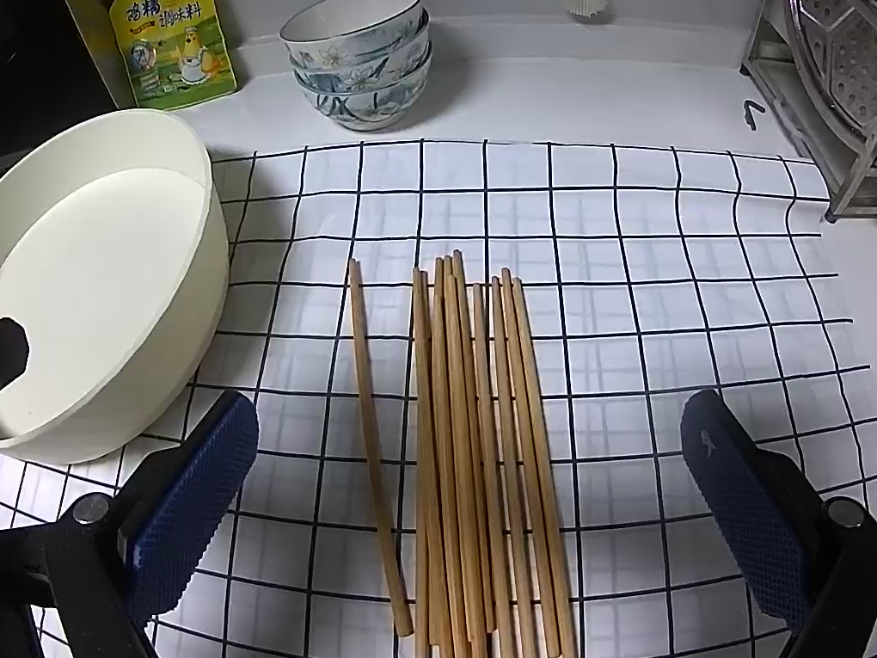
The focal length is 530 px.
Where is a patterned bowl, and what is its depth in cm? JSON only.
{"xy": [369, 108], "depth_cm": 39.5}
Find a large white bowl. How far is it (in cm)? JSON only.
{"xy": [101, 240], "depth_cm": 34.7}
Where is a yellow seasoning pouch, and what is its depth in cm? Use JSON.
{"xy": [163, 15], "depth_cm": 42.6}
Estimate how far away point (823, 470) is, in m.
0.248
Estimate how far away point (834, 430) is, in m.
0.262
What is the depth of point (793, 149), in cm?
41.6
